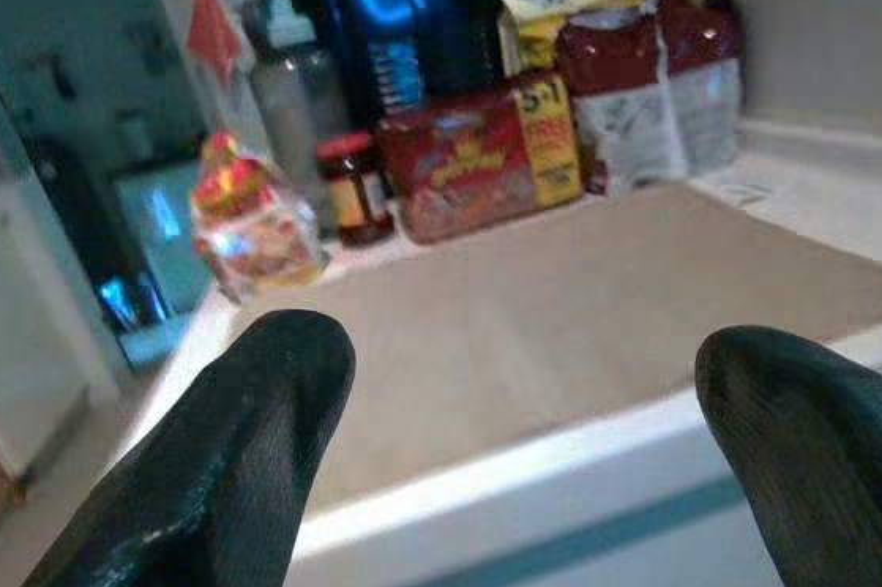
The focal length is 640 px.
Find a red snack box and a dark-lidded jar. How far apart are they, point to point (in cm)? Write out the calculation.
Red snack box: at (480, 161), depth ≈ 59.0 cm
Dark-lidded jar: at (352, 186), depth ≈ 62.9 cm
Gap across the image ≈ 12.6 cm
Depth gap = 62.9 - 59.0 = 3.9 cm
Total distance = √(gap across the image² + depth gap²) = √(12.6² + 3.9²) = 13.2 cm
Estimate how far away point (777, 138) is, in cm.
58.3
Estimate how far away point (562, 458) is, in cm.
28.0
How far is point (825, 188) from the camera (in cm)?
50.4
